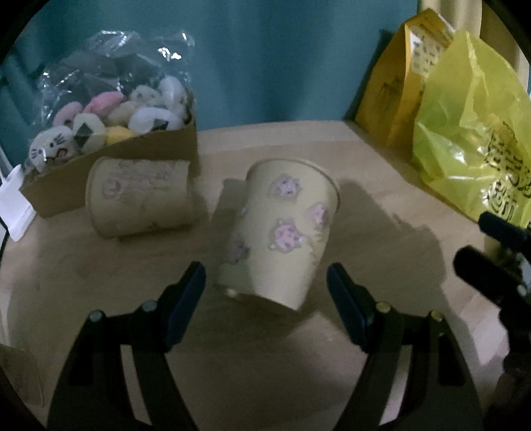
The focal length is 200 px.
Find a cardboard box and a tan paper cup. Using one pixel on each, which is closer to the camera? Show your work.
Cardboard box: pixel (161, 146), depth ~ 16.0 cm
Tan paper cup: pixel (275, 247), depth ~ 9.7 cm
Compare the depths: 9.7 < 16.0
Closer to the camera: tan paper cup
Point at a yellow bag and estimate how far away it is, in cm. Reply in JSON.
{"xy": [386, 114], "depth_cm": 25.1}
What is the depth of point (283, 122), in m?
0.307
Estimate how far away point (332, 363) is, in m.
0.103
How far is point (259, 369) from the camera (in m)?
0.101
